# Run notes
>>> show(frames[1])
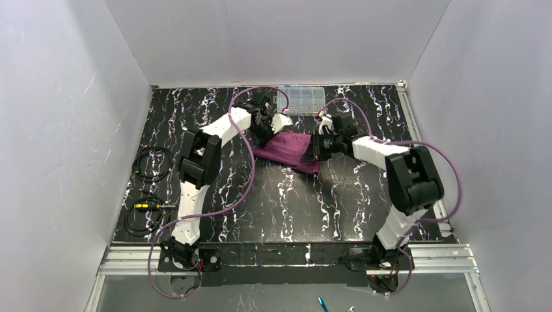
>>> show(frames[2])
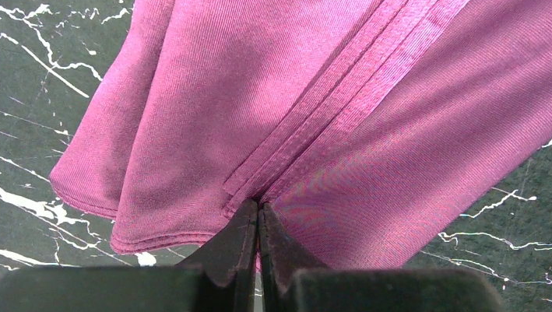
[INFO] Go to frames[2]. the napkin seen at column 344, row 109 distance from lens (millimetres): 126
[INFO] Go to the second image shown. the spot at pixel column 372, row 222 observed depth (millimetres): 134
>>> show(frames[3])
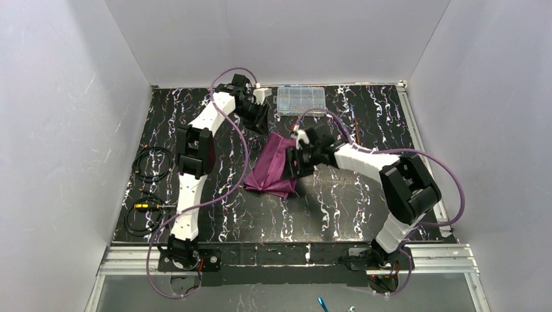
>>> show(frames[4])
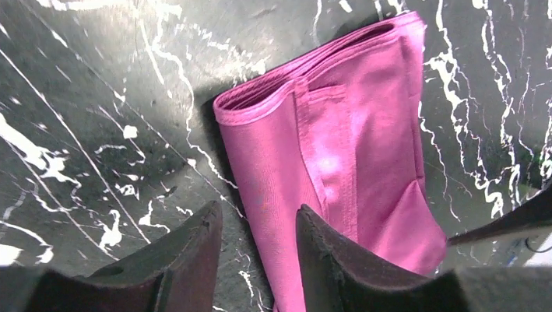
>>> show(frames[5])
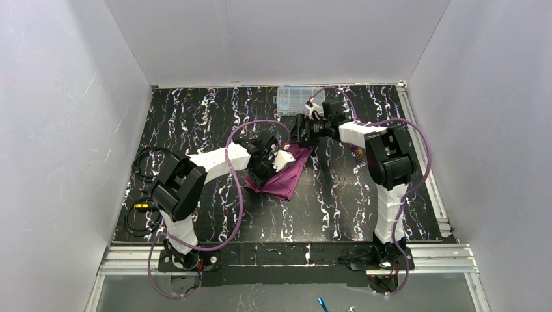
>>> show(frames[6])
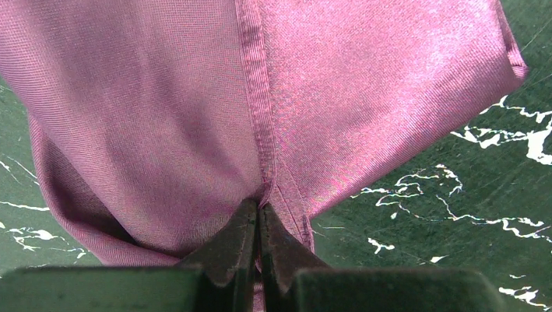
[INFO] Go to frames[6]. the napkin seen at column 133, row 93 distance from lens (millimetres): 112
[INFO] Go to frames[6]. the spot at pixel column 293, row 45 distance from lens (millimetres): 112
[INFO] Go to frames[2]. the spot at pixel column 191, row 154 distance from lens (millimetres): 132
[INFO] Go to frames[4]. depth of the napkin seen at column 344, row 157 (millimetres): 230
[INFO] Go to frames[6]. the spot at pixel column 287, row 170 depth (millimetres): 132
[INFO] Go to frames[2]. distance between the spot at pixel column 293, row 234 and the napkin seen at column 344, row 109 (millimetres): 56
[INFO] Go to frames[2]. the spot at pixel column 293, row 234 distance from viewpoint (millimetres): 142
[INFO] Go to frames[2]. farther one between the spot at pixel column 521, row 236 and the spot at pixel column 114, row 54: spot at pixel column 521, row 236
